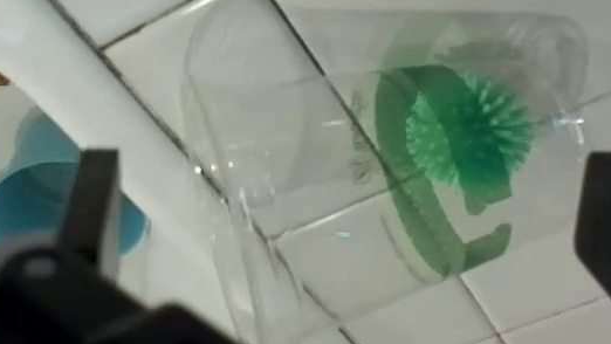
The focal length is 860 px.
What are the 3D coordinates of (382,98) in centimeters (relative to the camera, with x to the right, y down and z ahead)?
(2.6, -2.6, 30.2)

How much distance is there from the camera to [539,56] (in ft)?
0.974

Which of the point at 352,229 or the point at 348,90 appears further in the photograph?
the point at 352,229

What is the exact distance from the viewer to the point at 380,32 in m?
0.281

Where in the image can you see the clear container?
[330,139]

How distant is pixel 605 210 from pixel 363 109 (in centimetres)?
15.0

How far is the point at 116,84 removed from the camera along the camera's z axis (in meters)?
0.280

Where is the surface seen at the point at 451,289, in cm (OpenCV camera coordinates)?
(6.0, 4.8, 37.9)

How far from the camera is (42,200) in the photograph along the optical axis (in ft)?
1.790

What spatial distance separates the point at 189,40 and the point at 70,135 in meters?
0.058

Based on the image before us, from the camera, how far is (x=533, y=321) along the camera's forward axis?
15.79 inches

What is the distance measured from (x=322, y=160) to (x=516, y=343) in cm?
15.0

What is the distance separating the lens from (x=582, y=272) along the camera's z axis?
380 mm

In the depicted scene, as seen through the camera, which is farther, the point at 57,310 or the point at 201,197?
the point at 201,197

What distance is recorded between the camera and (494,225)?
35.4cm

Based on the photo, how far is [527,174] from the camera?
1.102 ft

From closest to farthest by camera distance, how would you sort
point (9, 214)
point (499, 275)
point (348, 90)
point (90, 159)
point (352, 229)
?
1. point (90, 159)
2. point (348, 90)
3. point (352, 229)
4. point (499, 275)
5. point (9, 214)

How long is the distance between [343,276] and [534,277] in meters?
0.080
